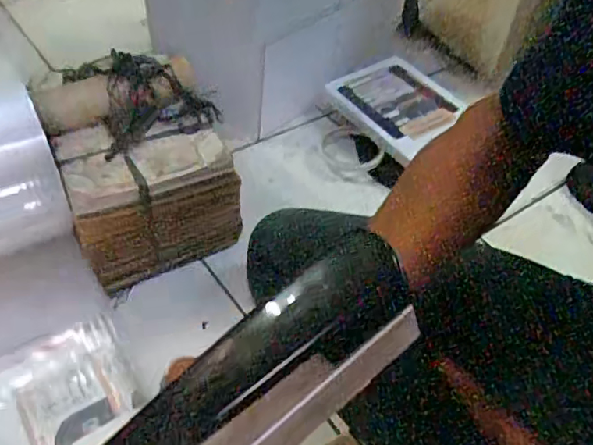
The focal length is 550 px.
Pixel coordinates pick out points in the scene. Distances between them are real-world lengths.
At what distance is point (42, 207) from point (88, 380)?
15.8cm

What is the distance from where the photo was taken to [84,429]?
43.2 cm

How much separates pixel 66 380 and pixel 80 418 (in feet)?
0.12

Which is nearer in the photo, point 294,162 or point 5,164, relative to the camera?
point 5,164

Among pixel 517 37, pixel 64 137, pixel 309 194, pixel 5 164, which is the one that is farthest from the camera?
pixel 517 37

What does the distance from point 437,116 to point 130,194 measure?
17.04 inches

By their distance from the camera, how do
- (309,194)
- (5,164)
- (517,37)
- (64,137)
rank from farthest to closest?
(517,37) → (309,194) → (64,137) → (5,164)

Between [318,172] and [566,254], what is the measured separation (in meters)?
0.33

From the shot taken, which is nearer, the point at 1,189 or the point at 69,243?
the point at 1,189

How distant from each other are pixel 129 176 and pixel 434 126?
411 millimetres

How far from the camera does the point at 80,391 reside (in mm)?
453

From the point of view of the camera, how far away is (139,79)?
1.769 feet

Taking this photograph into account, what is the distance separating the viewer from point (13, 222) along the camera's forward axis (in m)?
0.49

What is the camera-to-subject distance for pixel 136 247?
1.805ft

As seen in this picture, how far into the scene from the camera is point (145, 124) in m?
0.54

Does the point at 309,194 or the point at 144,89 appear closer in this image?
the point at 144,89

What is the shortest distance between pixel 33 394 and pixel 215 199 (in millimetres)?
238

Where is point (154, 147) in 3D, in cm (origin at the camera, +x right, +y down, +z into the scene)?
(-13.7, -7.2, 52.8)

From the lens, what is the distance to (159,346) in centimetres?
51.1

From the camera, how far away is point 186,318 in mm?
553

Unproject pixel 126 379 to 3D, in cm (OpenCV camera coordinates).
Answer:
(-14.6, 13.4, 47.0)

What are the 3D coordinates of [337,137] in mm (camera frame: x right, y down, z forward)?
(56, -117, 753)

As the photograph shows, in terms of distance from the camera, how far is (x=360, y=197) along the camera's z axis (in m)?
0.73
